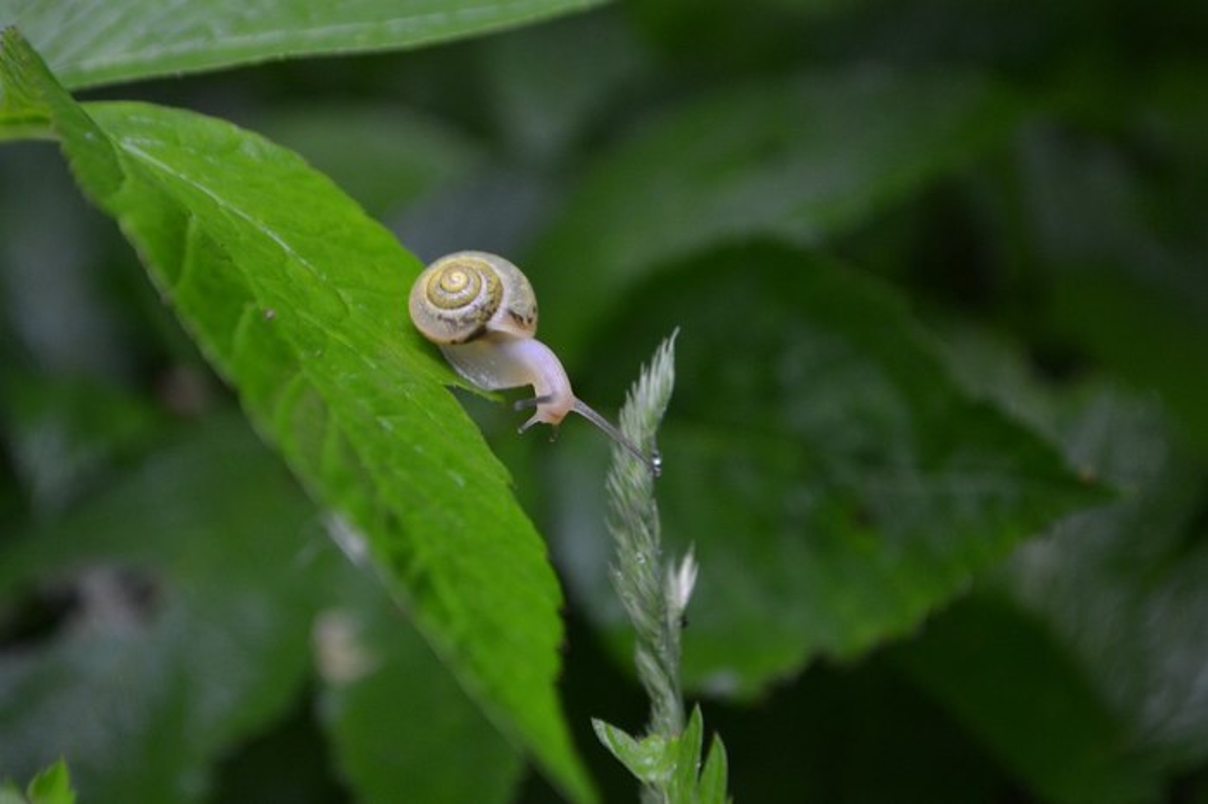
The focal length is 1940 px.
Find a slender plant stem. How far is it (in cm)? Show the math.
Location: (642, 547)
Edges: (660, 347), (660, 734)
Apparent size = 734 - 347 = 387 px
Physical size ≈ 3.6 cm
Distance from the camera = focal length × physical size / apparent size = 1940 × 3.6 / 387 = 18.0 cm
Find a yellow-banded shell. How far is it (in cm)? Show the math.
Location: (471, 299)
Edges: (409, 299), (535, 299)
Apparent size = 535 - 409 = 126 px
Physical size ≈ 1.4 cm
Distance from the camera = focal length × physical size / apparent size = 1940 × 1.4 / 126 = 21.6 cm
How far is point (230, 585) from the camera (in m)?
0.314
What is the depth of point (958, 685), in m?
0.294
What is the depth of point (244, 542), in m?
0.321
